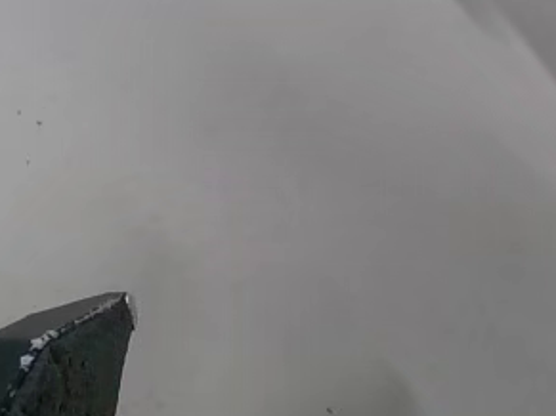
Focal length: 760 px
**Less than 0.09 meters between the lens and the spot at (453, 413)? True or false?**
False

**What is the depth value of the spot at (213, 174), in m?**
0.147 meters

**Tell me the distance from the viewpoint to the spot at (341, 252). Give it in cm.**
14.0 centimeters

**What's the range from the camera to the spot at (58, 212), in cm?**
13.8 centimeters

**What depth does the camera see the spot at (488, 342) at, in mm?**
133 millimeters

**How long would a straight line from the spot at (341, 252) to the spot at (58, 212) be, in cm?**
5.2 centimeters

